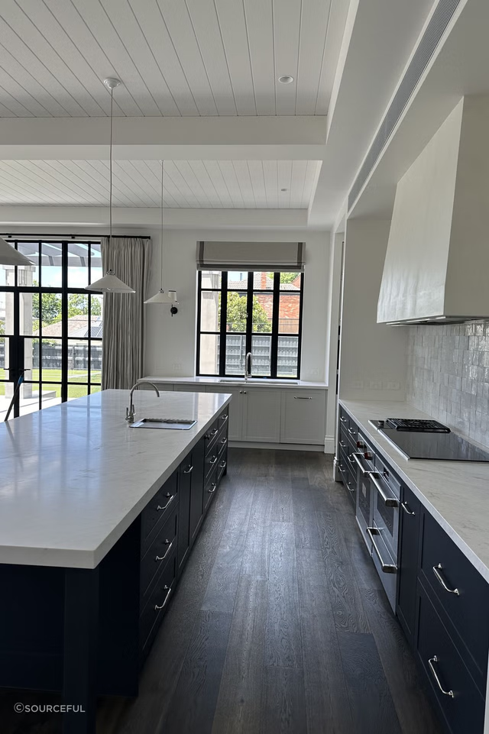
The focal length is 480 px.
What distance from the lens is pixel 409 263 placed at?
2752mm

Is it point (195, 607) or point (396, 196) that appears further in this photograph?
point (396, 196)

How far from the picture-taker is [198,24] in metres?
2.31

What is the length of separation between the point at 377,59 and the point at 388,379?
9.74 feet

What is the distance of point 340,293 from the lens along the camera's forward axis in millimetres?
5629

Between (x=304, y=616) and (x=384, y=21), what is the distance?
2.76 meters

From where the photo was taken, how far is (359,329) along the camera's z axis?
4.62 meters

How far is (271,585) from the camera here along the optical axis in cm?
278

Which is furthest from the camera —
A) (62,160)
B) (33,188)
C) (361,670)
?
(33,188)

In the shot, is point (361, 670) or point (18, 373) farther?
point (18, 373)

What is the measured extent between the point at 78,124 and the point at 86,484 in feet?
9.00

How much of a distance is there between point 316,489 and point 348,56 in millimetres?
3526

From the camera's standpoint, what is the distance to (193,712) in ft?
5.91

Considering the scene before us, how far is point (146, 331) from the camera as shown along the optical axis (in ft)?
21.6

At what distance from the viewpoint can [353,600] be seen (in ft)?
8.64

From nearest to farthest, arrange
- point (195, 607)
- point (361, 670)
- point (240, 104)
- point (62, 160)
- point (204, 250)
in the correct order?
1. point (361, 670)
2. point (195, 607)
3. point (240, 104)
4. point (62, 160)
5. point (204, 250)

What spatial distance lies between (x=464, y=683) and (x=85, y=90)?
3541 mm

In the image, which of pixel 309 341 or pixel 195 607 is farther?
pixel 309 341

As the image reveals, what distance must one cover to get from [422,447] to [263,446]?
3.70 meters

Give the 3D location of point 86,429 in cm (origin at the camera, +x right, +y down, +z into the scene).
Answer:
(-95, 38, 287)

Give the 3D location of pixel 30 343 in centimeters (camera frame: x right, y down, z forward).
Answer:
(-303, -34, 677)

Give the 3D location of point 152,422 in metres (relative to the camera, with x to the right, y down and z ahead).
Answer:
(-0.62, 0.38, 3.22)

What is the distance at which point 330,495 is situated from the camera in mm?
4422
